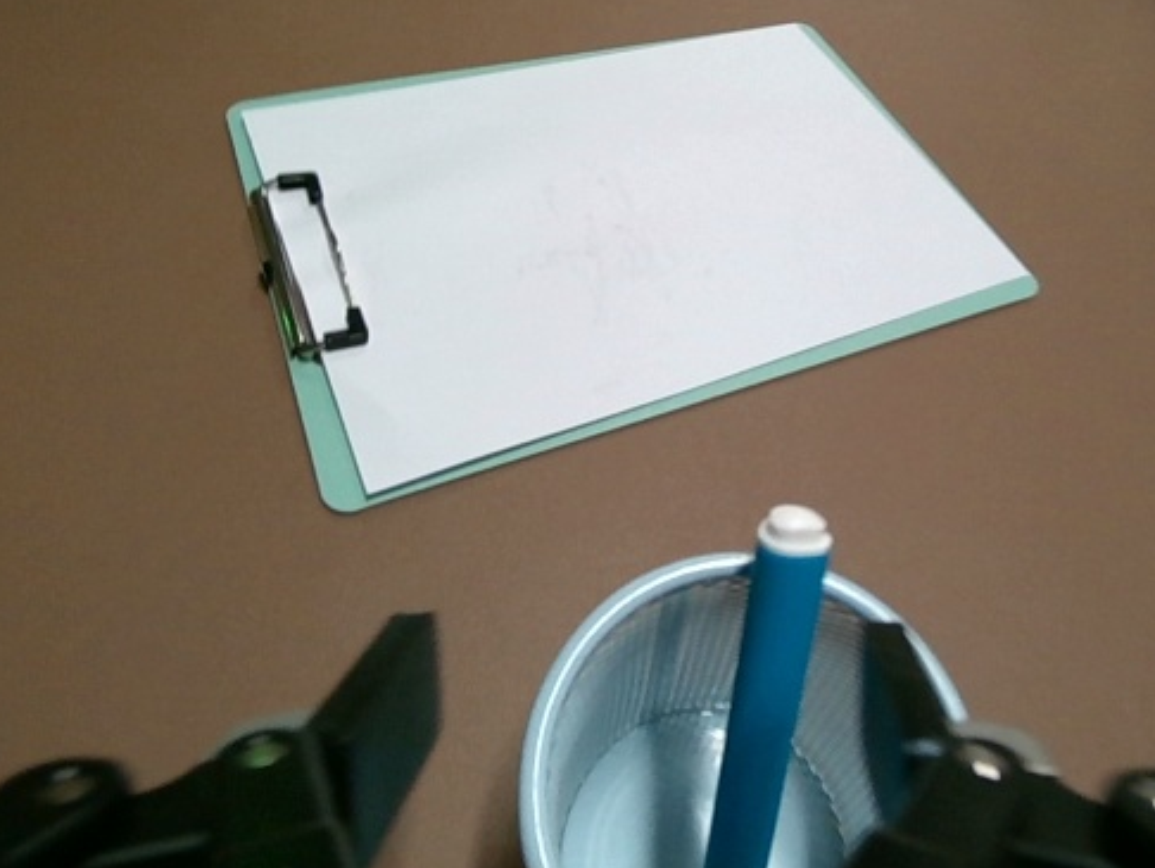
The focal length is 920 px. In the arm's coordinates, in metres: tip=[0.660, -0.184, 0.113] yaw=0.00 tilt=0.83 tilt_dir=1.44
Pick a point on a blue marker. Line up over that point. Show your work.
Blue marker: pixel (759, 724)
Going straight down, the gripper lands at: (624, 792)
Gap right in the image ≈ 0.025 m
Gap up in the image ≈ 0.000 m
Image right, in the arm's axes = (cos(yaw), sin(yaw)) = (cos(0.00), sin(0.00)) = (1.000, 0.000)
Image up, in the arm's axes = (-sin(yaw), cos(yaw)) = (0.000, 1.000)
Move = gap right · image right + gap up · image up = 0.025 · (1.000, 0.000) + 0.000 · (0.000, 1.000) = (0.025, 0.000) m
Goal = tip + move = (0.660, -0.184) + (0.025, 0.000) = (0.685, -0.184) m
Distance to move = √(0.025² + 0.000²) = 0.025 m
Lined up before the move (within 0.02 m)? 0.025 ≥ 0.02, so no
